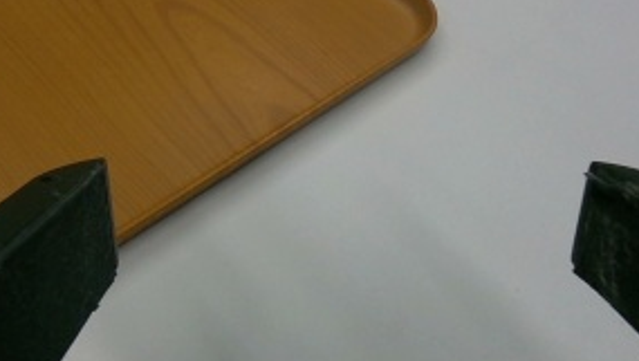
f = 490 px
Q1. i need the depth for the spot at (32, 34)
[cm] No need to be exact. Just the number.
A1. 24

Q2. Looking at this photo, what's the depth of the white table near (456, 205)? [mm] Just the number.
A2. 222

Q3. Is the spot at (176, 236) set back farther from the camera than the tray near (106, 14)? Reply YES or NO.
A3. NO.

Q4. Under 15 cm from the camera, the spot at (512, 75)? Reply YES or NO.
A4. NO.

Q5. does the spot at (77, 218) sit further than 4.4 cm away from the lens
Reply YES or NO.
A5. YES.

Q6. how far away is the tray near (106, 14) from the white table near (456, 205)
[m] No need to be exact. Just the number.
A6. 0.21

